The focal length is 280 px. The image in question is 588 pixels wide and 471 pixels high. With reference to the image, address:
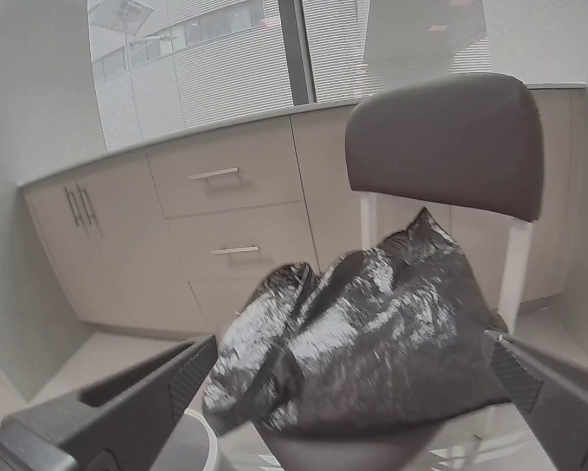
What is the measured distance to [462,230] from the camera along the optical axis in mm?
679

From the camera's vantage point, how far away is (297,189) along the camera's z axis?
71.7cm

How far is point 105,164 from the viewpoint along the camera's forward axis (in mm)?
813

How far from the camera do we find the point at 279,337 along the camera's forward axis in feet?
1.420

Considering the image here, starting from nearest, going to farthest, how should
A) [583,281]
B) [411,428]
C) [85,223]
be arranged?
1. [411,428]
2. [583,281]
3. [85,223]

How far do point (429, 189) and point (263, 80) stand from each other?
95.2 centimetres

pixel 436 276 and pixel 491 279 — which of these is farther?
pixel 491 279

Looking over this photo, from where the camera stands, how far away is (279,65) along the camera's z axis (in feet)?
3.397

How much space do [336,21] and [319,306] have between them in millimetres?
1090

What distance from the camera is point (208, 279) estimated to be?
90.8cm

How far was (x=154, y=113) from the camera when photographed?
127.9cm

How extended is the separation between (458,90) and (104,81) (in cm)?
172.4

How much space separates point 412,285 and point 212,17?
134.1cm

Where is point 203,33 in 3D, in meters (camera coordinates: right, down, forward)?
(-0.448, -0.889, 1.064)

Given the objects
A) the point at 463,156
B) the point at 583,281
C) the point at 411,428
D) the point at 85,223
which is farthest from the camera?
the point at 85,223

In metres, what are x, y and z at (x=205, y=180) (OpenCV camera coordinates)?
(-0.247, -0.147, 0.758)

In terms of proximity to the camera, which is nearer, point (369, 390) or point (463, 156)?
point (369, 390)

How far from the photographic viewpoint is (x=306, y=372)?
0.297 metres

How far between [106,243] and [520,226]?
3.894 ft

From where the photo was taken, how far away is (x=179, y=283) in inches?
37.28

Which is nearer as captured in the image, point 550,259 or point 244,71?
point 550,259

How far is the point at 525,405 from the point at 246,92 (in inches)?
50.61

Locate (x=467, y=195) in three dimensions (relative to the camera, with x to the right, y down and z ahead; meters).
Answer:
(0.249, -0.053, 0.352)
